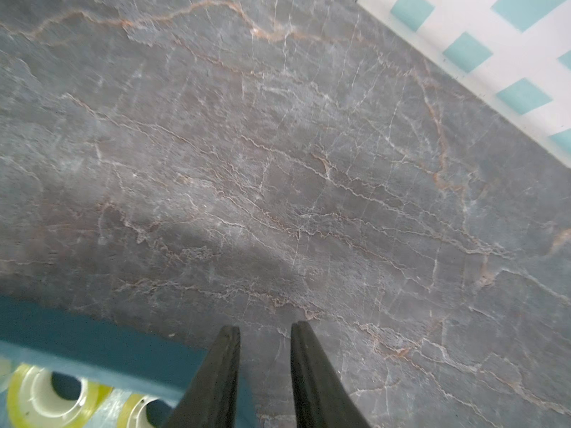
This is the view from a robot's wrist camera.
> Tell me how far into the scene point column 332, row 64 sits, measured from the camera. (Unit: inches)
I'd estimate 7.4 inches.
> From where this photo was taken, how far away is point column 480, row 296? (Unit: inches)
Looks like 7.5 inches.
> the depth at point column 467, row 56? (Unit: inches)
Estimated at 8.8 inches.
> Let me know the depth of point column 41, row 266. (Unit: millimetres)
That's 144 millimetres.
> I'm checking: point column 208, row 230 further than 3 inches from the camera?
yep
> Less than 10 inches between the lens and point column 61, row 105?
yep
